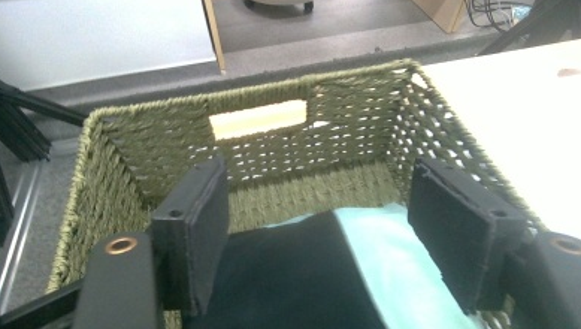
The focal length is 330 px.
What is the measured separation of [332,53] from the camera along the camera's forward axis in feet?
5.05

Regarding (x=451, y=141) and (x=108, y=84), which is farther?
(x=108, y=84)

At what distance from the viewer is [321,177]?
0.33 m

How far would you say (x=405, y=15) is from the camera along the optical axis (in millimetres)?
1739

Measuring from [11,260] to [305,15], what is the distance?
64.38 inches

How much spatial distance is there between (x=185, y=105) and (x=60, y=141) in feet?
4.06

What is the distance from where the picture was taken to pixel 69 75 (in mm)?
1276

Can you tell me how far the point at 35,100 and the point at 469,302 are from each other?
1294mm

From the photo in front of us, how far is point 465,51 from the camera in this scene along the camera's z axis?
153.0 cm

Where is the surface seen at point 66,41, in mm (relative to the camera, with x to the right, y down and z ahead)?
(-831, -457, 1175)

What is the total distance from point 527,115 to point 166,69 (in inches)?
52.95

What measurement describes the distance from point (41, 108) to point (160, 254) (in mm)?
1248

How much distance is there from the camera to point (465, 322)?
0.635 ft

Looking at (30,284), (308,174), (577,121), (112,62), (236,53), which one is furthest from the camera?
(236,53)

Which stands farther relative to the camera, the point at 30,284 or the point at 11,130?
the point at 11,130

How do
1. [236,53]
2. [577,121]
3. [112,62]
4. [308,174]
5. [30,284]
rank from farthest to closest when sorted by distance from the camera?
[236,53]
[112,62]
[30,284]
[577,121]
[308,174]

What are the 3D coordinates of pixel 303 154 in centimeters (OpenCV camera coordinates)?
(1.3, -1.0, 32.0)

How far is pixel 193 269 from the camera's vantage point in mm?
70

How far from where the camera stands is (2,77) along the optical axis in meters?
1.21

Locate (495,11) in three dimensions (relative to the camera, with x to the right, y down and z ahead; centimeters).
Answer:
(106.3, -79.6, 167.8)

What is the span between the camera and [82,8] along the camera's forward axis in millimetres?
1109

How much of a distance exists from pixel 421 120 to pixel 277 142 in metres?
0.12

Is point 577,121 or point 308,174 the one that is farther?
point 577,121
